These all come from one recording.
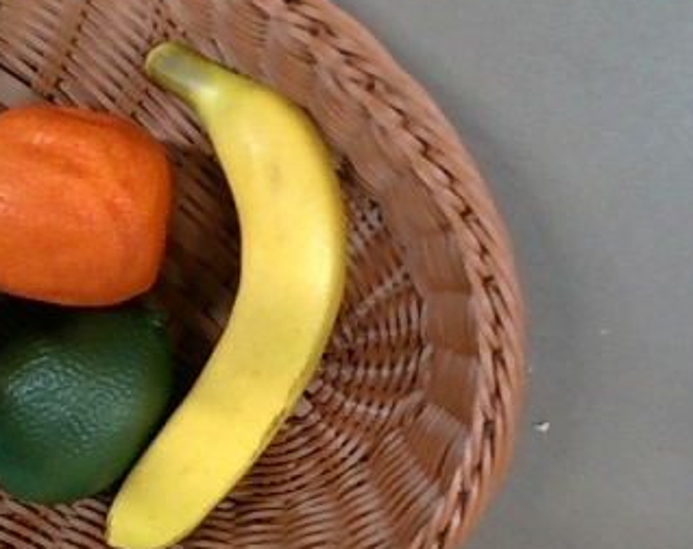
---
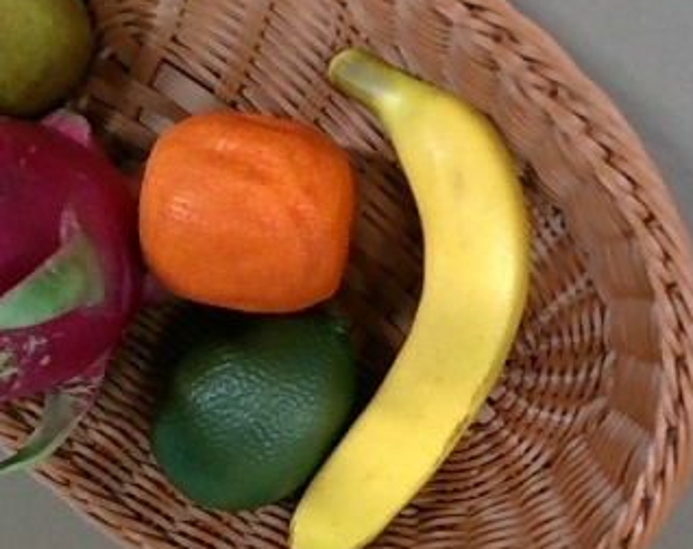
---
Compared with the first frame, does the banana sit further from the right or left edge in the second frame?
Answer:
left
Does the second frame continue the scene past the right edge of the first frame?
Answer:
no
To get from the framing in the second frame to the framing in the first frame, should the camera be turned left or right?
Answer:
right
